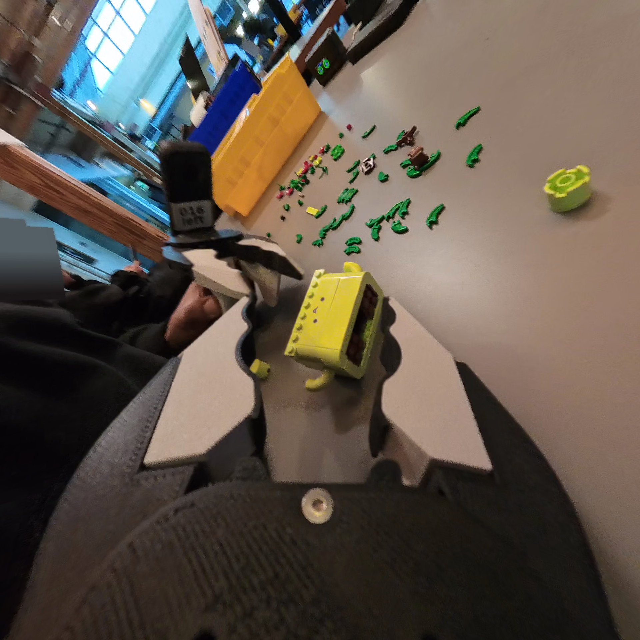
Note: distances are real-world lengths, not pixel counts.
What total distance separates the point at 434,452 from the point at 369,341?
114mm

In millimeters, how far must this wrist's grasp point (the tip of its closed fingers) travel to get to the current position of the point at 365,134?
291

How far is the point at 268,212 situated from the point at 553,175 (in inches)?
16.76

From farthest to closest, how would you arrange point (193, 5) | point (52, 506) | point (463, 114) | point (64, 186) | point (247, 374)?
point (64, 186), point (193, 5), point (463, 114), point (52, 506), point (247, 374)

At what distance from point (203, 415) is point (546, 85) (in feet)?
0.899

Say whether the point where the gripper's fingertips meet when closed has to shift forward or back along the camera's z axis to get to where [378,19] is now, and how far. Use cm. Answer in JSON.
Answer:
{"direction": "forward", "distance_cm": 30.9}

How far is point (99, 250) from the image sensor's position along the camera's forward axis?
4910mm

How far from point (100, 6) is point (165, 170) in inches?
287.49

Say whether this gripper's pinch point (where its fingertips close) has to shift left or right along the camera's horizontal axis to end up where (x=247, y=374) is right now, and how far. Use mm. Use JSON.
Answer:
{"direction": "left", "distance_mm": 24}

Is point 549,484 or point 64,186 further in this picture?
point 64,186

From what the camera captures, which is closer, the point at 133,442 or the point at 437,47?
the point at 133,442

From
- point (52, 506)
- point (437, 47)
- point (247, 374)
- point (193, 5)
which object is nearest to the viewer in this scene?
point (247, 374)

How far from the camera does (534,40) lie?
0.667 ft

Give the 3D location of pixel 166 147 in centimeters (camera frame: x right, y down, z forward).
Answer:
(-13.3, -15.0, 23.3)

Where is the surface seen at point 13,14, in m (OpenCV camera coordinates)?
(-4.200, -4.186, 3.675)

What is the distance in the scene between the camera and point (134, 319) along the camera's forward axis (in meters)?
1.105

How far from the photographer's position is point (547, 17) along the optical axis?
0.669 ft

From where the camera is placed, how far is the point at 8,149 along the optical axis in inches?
54.49

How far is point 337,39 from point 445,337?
2.405 ft

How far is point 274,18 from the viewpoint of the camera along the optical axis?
3.865 m

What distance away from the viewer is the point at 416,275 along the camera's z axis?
0.181m

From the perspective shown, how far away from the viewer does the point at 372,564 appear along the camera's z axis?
43 millimetres

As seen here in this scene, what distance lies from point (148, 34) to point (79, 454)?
7442 mm

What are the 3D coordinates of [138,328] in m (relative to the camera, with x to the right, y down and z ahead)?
(-0.245, 0.011, 0.363)

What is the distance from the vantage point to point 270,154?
0.539m

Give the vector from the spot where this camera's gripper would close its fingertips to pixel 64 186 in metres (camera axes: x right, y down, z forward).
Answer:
(-1.458, -0.746, 1.381)

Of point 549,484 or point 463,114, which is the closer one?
point 549,484
